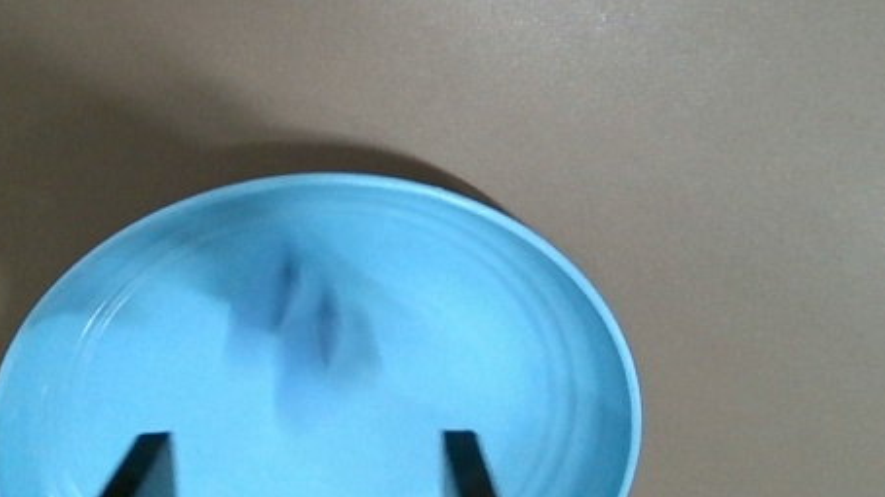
- Work out how much the end effector should move sideways and vertically to point at the blue plate at (303,326). Answer in millimeters. Count right and up as positive.
= [-5, +11]
- Going 50 mm along the direction the fingers point: short of the blue plate at (303,326) still?
= yes
